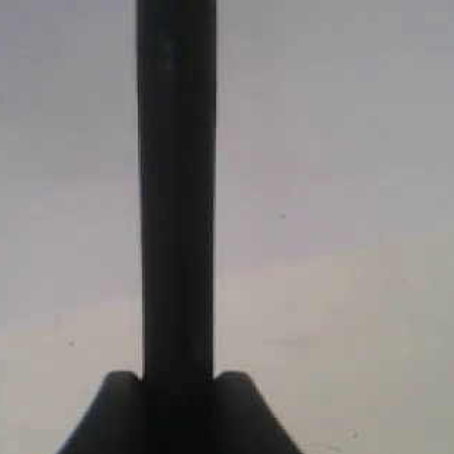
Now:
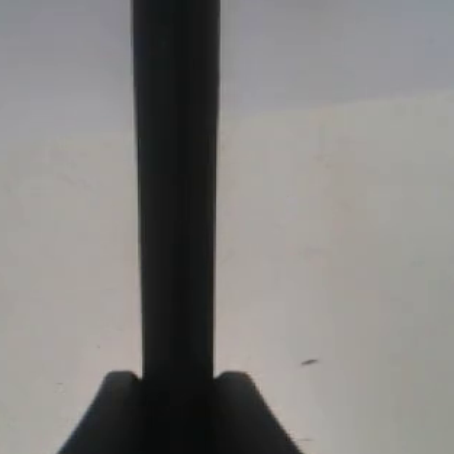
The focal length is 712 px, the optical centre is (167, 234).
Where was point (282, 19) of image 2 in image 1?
[113, 233]
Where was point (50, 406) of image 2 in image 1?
out of view
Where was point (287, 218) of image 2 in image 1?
hidden
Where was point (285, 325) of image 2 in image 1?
out of view
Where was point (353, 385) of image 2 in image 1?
out of view
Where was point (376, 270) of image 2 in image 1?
hidden
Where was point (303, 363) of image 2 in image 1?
out of view
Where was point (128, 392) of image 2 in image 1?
on the gripper
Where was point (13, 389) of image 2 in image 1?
out of view
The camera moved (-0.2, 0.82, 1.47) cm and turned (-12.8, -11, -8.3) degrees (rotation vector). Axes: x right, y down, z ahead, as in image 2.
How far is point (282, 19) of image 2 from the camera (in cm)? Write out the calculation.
Match in image 1: (113, 233)
Lens distortion: small
Corrected for the turn = (113, 233) rotated by (12.8, 11, 8.3) degrees = (263, 73)
Shift in y = 73 - 19 = 54 px
Pixels from centre = 73 - 234 = -161 px
Depth = (focal length × move down - pixels from centre × move ahead) / shift = (712 × 0.82 - (-161) × 1.47) / 54 = (583.84 - (-236.67)) / 54 = 820.51 / 54 = 15.2 cm
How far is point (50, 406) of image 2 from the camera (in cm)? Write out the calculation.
Match in image 1: out of view, so can't triangulate
Depth by eye ≈ 24.1 cm
